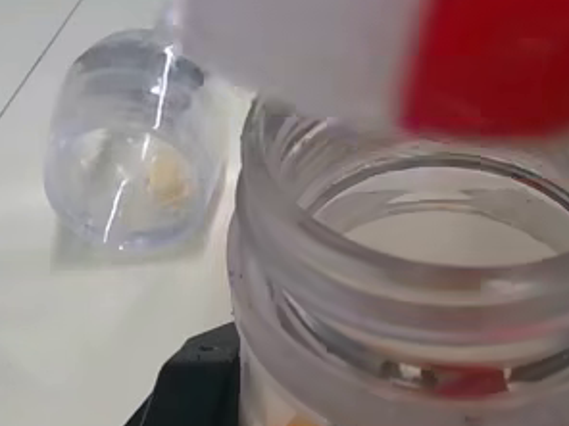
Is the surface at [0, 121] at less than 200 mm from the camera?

Nope

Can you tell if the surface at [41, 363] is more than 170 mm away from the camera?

Yep

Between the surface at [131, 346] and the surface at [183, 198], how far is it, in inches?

~2.6 in

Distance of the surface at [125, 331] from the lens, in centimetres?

~27.5 cm

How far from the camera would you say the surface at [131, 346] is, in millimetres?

~269 mm

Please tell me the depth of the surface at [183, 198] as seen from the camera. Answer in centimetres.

~30.9 cm

